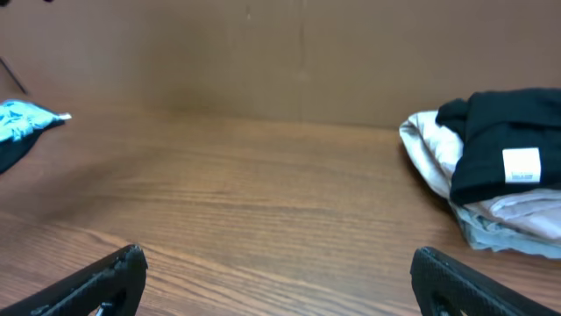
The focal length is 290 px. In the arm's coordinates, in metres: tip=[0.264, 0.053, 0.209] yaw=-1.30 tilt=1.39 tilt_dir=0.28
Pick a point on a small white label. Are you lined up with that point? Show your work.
Small white label: pixel (521, 158)
Going straight down, the gripper lands: below the image
Error right in the image ≈ 0.230 m
Error up in the image ≈ 0.164 m
Image right, in the arm's axes = (cos(yaw), sin(yaw)) = (cos(-1.30), sin(-1.30)) = (0.267, -0.964)
Image up, in the arm's axes = (-sin(yaw), cos(yaw)) = (0.964, 0.267)
Move = error right · image right + error up · image up = 0.230 · (0.267, -0.964) + 0.164 · (0.964, 0.267) = (0.220, -0.178) m
Goal = tip + move = (0.264, 0.053) + (0.220, -0.178) = (0.484, -0.125) m
Length of the move = √(0.220² + (-0.178)²) = 0.283 m
Lined up (within 0.02 m)? 0.283 ≥ 0.02, so no
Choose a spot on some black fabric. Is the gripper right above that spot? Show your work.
Black fabric: pixel (501, 121)
Going straight down, the gripper lands: below the image
Error right in the image ≈ 0.253 m
Error up in the image ≈ 0.232 m
Image right, in the arm's axes = (cos(yaw), sin(yaw)) = (cos(-1.30), sin(-1.30)) = (0.267, -0.964)
Image up, in the arm's axes = (-sin(yaw), cos(yaw)) = (0.964, 0.267)
Move = error right · image right + error up · image up = 0.253 · (0.267, -0.964) + 0.232 · (0.964, 0.267) = (0.291, -0.182) m
Goal = tip + move = (0.264, 0.053) + (0.291, -0.182) = (0.555, -0.129) m
Length of the move = √(0.291² + (-0.182)²) = 0.343 m
Lined up (within 0.02 m)? 0.343 ≥ 0.02, so no
